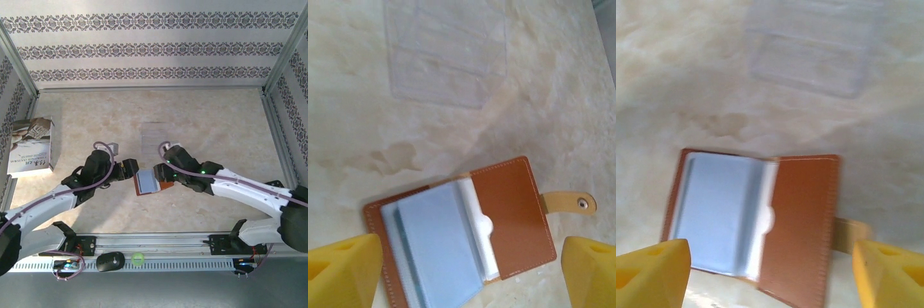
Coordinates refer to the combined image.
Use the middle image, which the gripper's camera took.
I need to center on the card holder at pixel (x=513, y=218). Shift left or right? Right.
